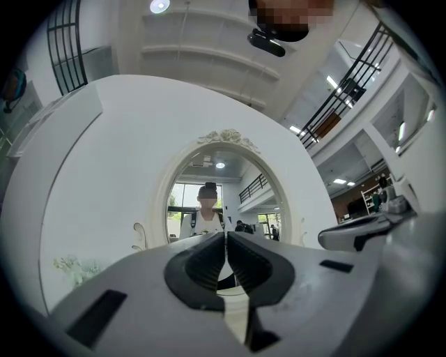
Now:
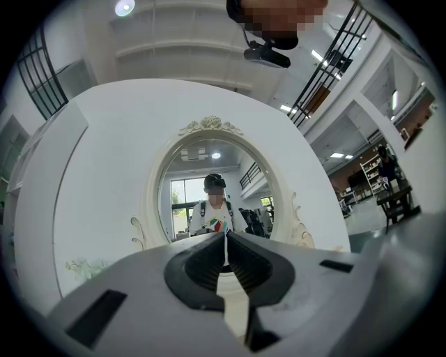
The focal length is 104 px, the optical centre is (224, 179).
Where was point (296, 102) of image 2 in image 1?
[306, 125]
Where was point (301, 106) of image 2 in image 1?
[311, 129]
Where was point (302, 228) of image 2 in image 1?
hidden
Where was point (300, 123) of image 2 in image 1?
[307, 145]
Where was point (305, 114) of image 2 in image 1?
[314, 137]
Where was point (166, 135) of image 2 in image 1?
[183, 140]
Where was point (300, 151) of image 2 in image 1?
[309, 176]
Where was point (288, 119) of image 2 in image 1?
[299, 141]
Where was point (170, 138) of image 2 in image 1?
[188, 144]
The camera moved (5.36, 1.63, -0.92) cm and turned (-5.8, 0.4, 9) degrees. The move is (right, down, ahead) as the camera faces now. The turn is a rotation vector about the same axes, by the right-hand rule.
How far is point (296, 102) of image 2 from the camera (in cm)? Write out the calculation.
Same point in image 1: (306, 125)
Lens distortion: too large to triangulate
Estimated depth ~ 229.5 cm
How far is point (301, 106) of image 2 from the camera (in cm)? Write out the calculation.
Same point in image 1: (311, 129)
Lens distortion: too large to triangulate
Estimated depth ~ 233.8 cm
